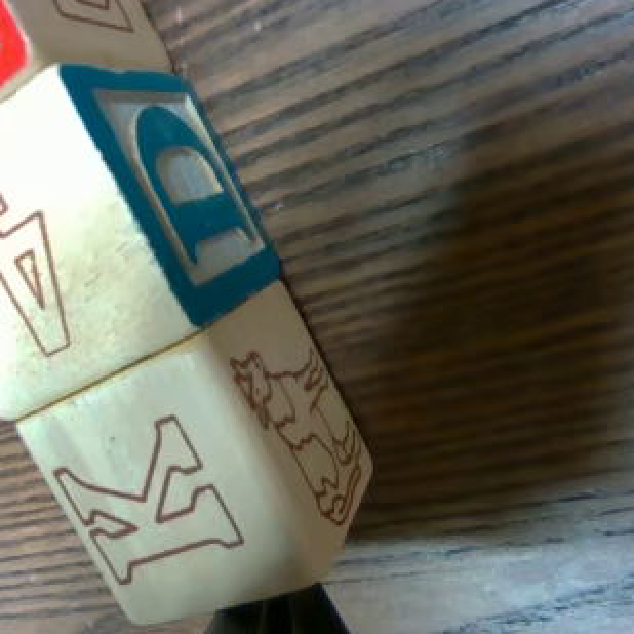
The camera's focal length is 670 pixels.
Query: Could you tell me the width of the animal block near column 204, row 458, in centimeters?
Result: about 4 centimeters
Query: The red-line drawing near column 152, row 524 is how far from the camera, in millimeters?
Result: about 77 millimeters
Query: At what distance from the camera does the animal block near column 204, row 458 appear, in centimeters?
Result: about 7 centimeters
